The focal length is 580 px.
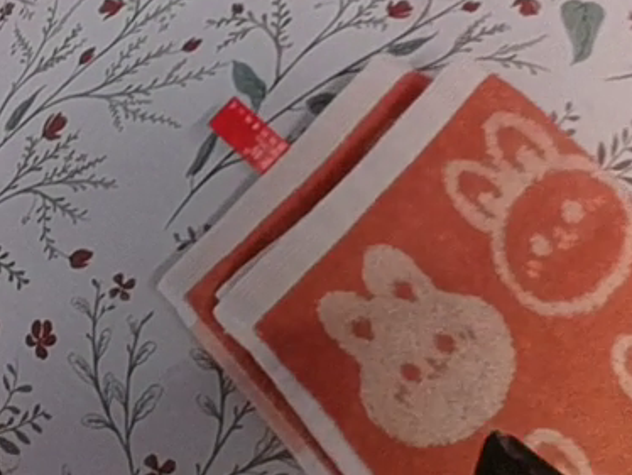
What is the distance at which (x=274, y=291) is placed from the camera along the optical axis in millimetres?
187

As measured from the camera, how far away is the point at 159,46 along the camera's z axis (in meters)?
0.258

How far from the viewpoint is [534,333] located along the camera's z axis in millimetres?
171

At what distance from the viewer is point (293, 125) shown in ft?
0.750

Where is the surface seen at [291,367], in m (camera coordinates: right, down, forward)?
(-0.007, 0.042, 0.185)

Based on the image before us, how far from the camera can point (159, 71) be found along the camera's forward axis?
25.4 centimetres

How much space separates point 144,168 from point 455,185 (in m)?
0.132

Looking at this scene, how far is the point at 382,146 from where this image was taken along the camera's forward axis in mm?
189

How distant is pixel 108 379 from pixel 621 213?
194mm

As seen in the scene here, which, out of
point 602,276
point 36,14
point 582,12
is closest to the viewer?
point 602,276

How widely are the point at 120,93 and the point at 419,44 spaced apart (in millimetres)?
139

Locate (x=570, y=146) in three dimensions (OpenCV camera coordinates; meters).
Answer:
(0.082, -0.027, 0.172)

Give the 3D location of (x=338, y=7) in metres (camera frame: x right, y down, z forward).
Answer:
(0.012, -0.101, 0.241)

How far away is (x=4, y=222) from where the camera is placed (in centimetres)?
25.0

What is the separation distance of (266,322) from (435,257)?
0.192ft

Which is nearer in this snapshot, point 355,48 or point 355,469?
point 355,469

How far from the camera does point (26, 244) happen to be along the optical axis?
243 mm

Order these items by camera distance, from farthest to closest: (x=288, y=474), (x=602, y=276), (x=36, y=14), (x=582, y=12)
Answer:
(x=36, y=14), (x=582, y=12), (x=288, y=474), (x=602, y=276)

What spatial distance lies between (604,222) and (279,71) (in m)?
0.144

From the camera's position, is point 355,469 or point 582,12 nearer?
point 355,469

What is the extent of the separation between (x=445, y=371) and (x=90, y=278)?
14.7 cm

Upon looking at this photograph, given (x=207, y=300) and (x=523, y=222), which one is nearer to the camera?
(x=523, y=222)

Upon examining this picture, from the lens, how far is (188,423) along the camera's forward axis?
20.2 cm
